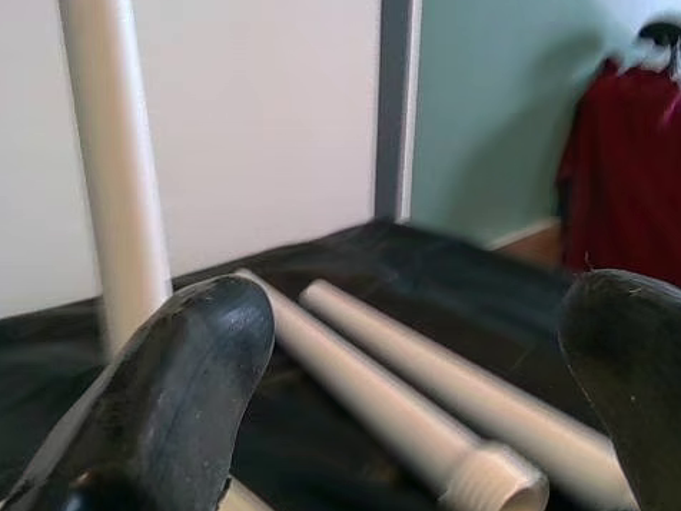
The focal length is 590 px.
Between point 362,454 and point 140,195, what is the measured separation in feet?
0.680

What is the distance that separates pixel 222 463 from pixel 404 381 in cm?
34.8

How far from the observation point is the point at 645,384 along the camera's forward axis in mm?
74

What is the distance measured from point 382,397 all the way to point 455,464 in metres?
0.075

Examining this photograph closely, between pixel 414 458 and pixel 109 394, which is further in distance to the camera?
pixel 414 458

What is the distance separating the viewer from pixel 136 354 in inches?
2.74

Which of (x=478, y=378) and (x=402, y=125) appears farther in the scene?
(x=402, y=125)

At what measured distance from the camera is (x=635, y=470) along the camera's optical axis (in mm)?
77

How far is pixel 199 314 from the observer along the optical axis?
0.078 m

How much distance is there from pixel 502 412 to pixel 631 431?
0.298 metres

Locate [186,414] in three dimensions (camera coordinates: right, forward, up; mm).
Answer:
(-17, 66, -18)

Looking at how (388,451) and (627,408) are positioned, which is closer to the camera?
(627,408)

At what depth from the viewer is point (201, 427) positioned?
70mm

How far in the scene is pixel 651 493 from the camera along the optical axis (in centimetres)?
7.4

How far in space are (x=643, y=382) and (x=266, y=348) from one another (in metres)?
0.058

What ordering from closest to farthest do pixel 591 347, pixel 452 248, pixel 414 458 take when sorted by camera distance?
pixel 591 347 < pixel 414 458 < pixel 452 248

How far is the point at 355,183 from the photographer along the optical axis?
0.877 m

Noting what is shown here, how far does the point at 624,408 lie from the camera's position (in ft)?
0.260

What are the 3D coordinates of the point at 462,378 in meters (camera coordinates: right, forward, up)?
(0.086, 0.394, -0.086)

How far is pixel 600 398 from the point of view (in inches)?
3.40

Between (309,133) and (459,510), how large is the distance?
2.029ft

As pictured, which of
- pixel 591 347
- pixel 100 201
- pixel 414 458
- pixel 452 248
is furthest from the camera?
pixel 452 248

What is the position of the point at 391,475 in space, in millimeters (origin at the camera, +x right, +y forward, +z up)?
(29, 321, -125)
